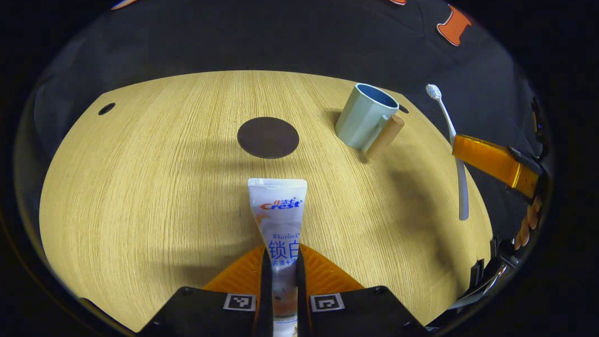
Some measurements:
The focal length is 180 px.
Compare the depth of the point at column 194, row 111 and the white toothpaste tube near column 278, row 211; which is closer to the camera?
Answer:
white toothpaste tube near column 278, row 211
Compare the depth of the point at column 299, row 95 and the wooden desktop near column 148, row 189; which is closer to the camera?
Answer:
wooden desktop near column 148, row 189
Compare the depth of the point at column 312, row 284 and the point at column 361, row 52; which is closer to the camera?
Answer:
point at column 312, row 284
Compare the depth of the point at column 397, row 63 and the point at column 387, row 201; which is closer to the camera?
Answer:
point at column 387, row 201
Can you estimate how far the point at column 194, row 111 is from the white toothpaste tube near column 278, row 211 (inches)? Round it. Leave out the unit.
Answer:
11
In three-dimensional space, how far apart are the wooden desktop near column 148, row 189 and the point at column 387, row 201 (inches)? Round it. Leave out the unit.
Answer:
14
